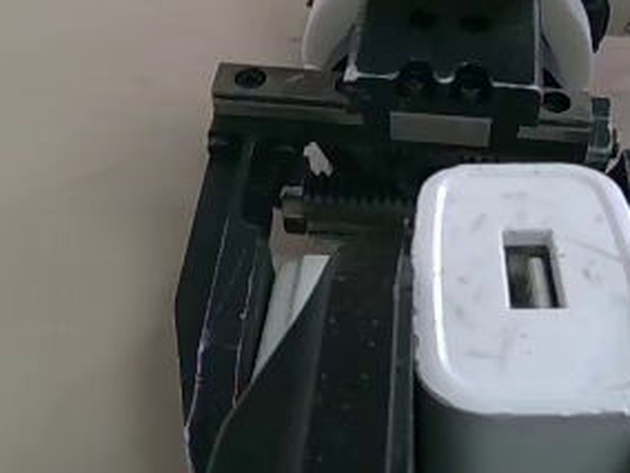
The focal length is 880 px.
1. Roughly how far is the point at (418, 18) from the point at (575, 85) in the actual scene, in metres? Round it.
0.05 m
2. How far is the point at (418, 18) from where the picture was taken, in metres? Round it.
0.16 m
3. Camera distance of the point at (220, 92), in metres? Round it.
0.17 m
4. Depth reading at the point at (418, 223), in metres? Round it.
0.09 m
